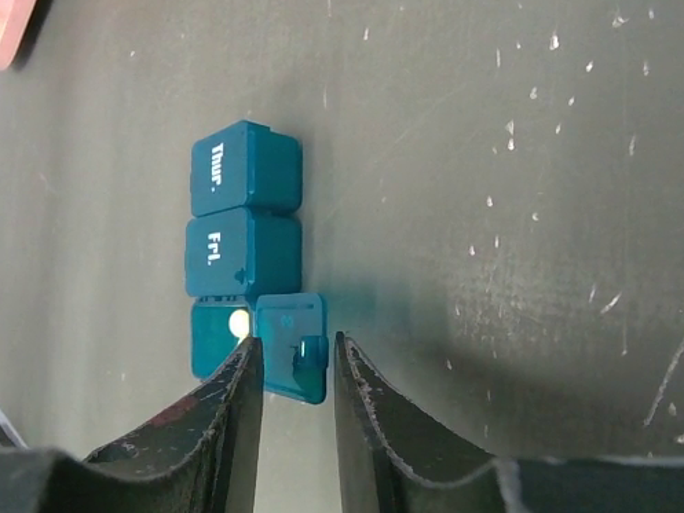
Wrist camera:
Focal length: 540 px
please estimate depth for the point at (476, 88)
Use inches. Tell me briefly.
The estimated depth of the point at (476, 88) from the camera is 5.6 in.
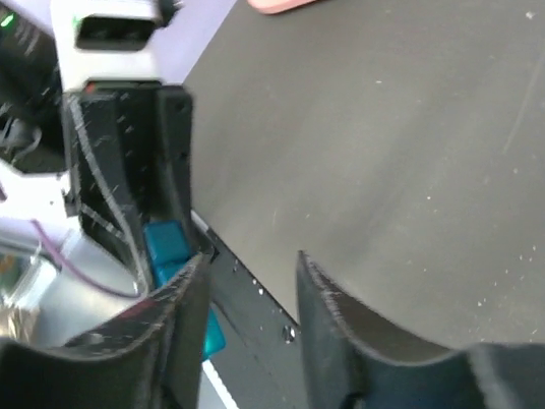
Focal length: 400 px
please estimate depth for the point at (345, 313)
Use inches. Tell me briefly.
The estimated depth of the point at (345, 313) from the camera is 3.5 in.
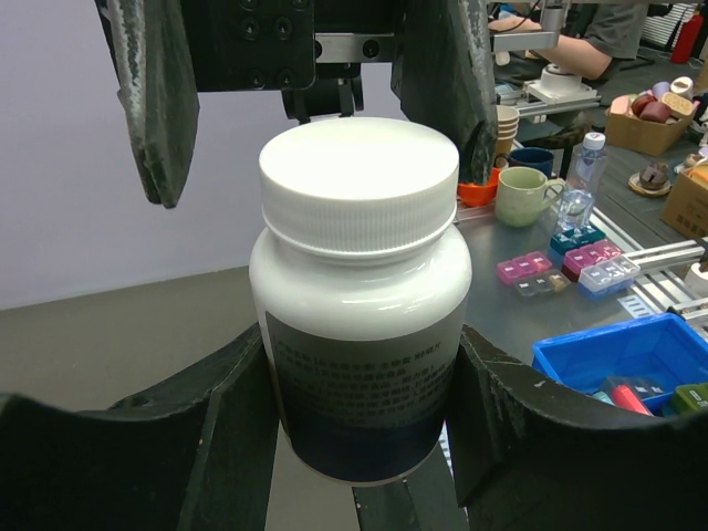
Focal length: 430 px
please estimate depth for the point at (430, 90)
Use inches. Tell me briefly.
The estimated depth of the point at (430, 90) from the camera is 4.1 in.
